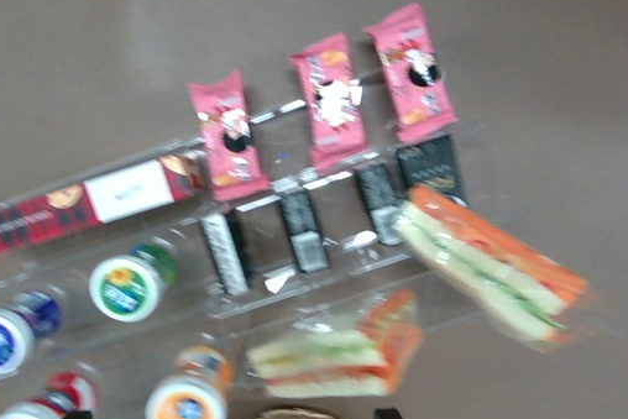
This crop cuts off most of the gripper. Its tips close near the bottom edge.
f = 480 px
Which side would I find the sandwich at pixel (526, 289) on relative to my fingers, left or right?
right
how far ahead of the gripper tips is the sandwich at pixel (526, 289) along its axis
I need it in inches.
6.5
Gripper frame: the sandwich at pixel (526, 289)'s up/down offset from the tool axis? I need it in inches.
up by 0.2
